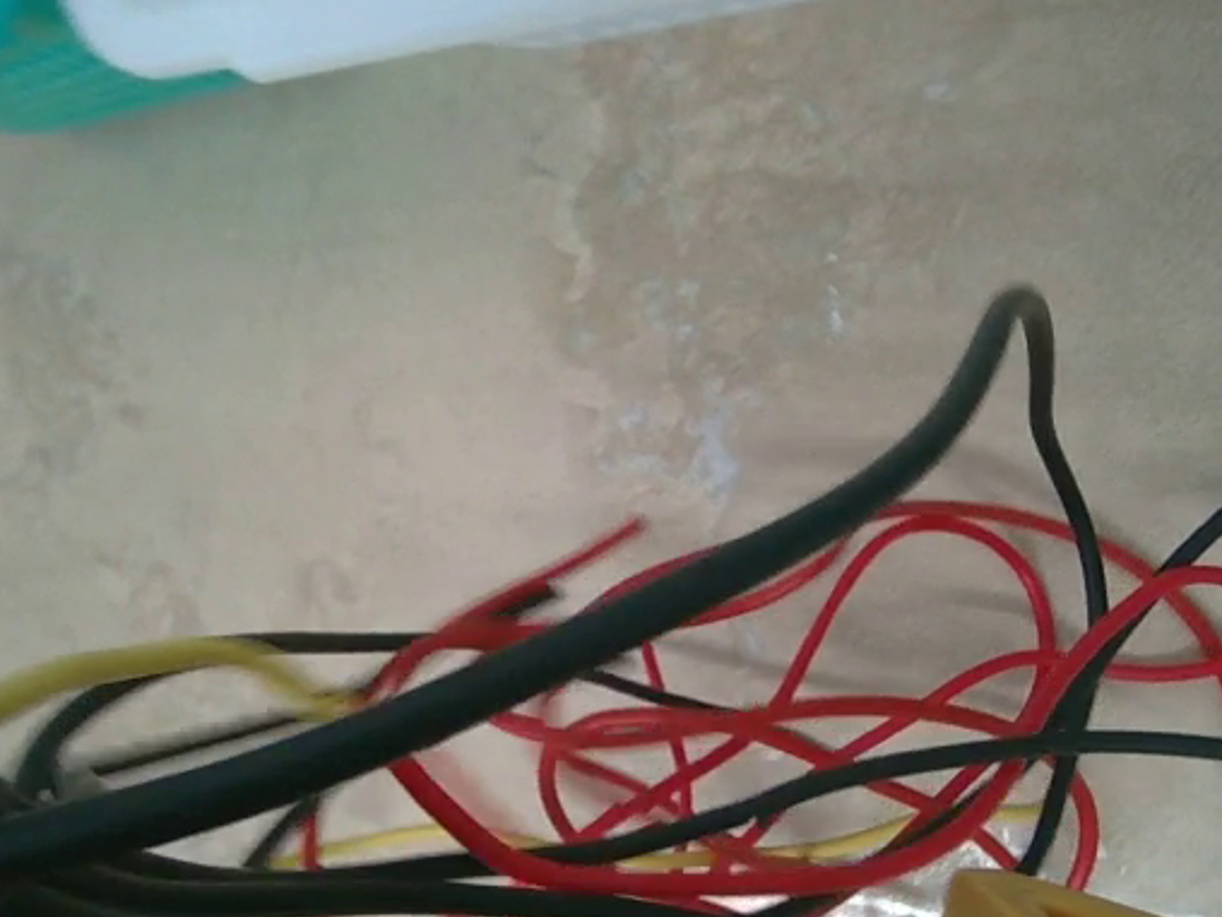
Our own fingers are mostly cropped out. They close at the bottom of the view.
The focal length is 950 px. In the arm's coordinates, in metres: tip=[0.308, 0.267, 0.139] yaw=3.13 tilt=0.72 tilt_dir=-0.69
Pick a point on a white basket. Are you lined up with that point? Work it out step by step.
White basket: at (263, 42)
Where the gripper would land if lowered vertically: (948, 717)
Offset right in the picture ~ -0.079 m
Offset up in the picture ~ 0.116 m
Picture right, in the arm's axes = (cos(yaw), sin(yaw)) = (cos(3.13), sin(3.13)) = (-1.000, 0.012)
Picture up, in the arm's axes = (-sin(yaw), cos(yaw)) = (-0.012, -1.000)
Move = offset right * picture right + offset up * picture up = -0.079 * (-1.000, 0.012) + 0.116 * (-0.012, -1.000) = (0.078, -0.117) m
Target = tip + move = (0.308, 0.267) + (0.078, -0.117) = (0.386, 0.150) m
Length of the move = sqrt(0.078**2 + (-0.117)**2) = 0.141 m
Lined up (within 0.02 m)? 0.141 >= 0.02, so no
